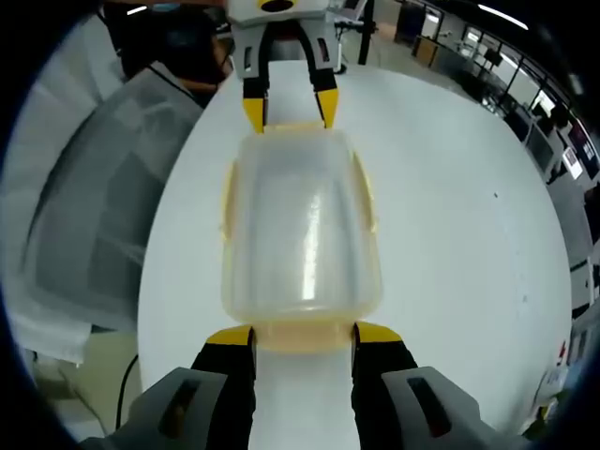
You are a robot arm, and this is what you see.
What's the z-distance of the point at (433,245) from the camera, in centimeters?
21.2 centimeters

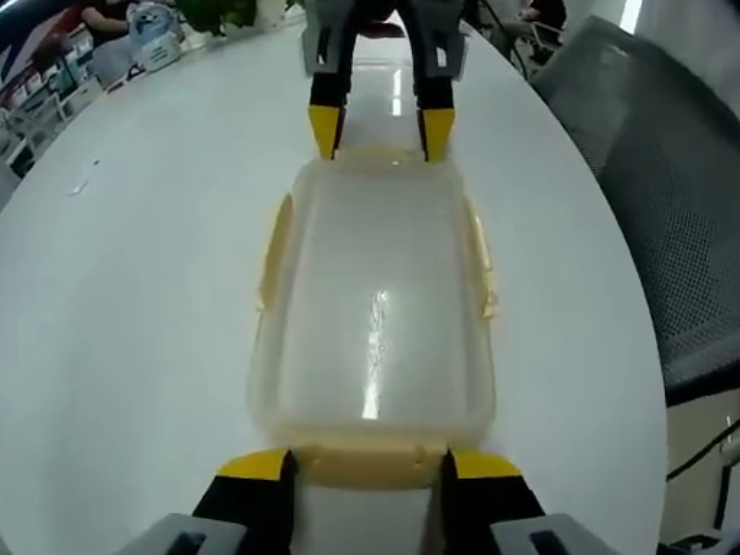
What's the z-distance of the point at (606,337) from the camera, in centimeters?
14.0 centimeters

